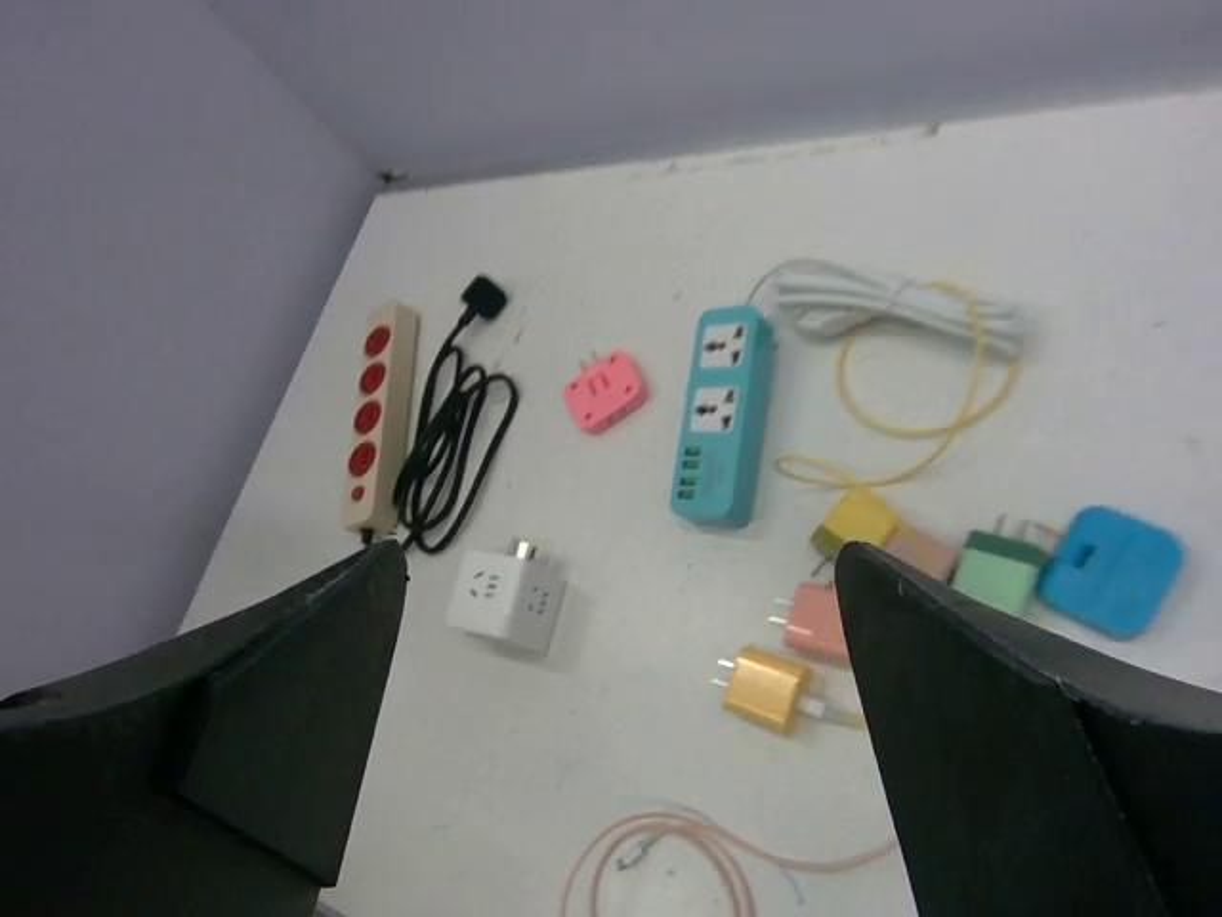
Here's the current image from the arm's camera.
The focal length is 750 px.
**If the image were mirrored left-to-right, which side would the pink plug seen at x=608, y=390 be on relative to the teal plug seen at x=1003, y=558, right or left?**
right

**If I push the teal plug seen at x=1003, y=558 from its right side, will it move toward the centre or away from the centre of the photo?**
toward the centre

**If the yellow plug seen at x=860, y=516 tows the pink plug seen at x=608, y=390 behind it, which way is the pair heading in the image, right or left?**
right

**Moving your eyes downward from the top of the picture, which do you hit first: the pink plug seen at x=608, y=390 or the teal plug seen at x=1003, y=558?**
the pink plug

